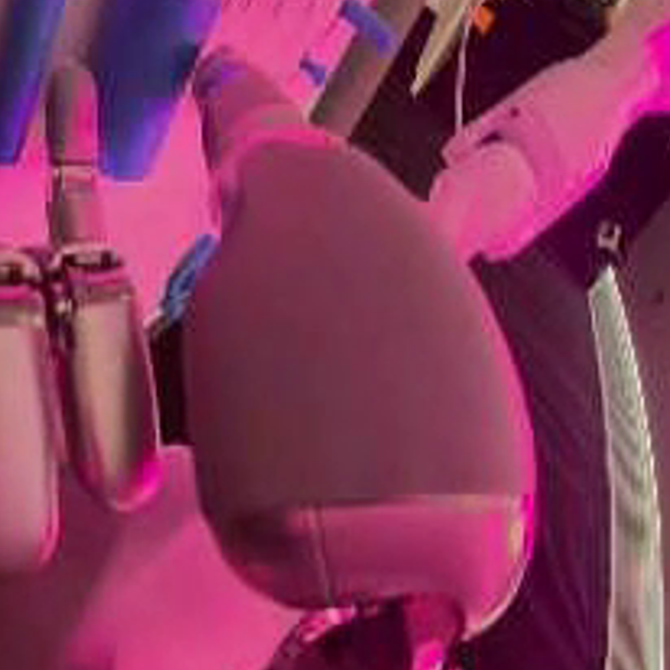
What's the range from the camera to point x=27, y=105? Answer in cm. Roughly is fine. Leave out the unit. 9
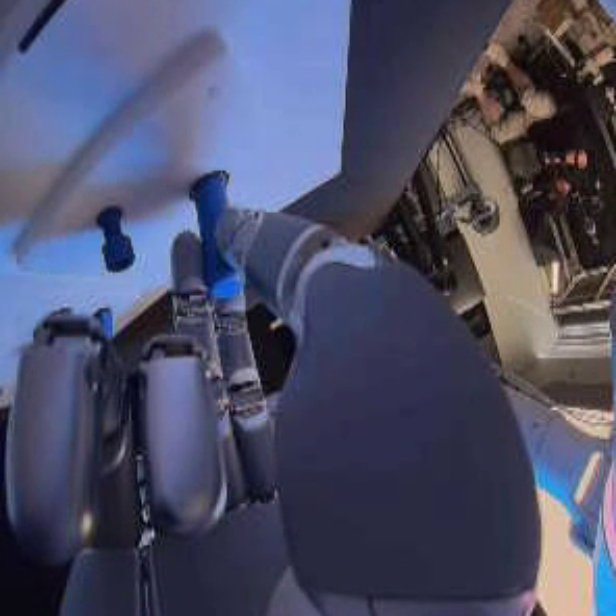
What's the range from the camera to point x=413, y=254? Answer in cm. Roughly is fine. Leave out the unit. 58
